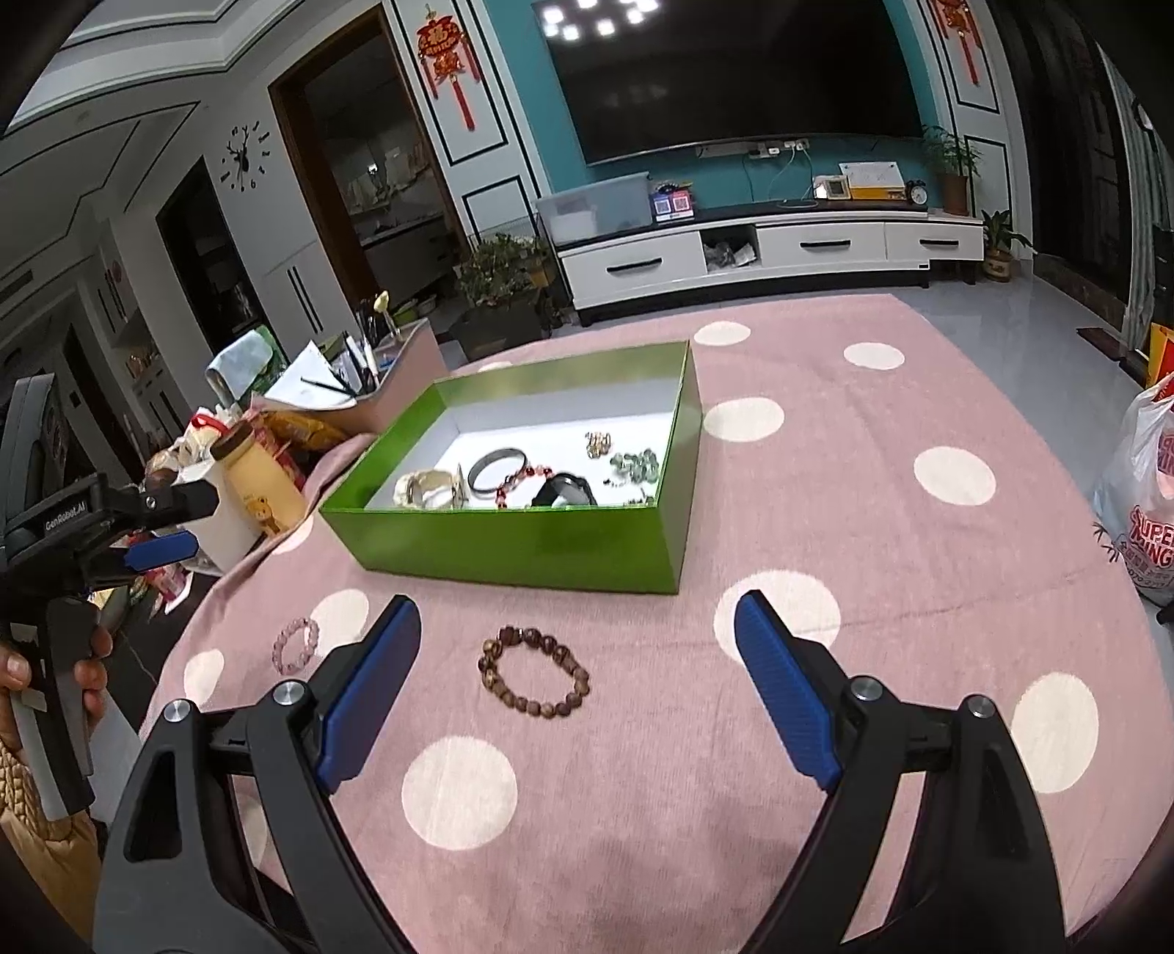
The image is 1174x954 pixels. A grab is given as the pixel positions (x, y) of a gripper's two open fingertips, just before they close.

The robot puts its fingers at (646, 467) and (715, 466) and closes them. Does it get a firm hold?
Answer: Yes

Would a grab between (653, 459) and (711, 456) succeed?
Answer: Yes

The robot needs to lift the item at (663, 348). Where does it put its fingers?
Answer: [[660, 443], [708, 443]]

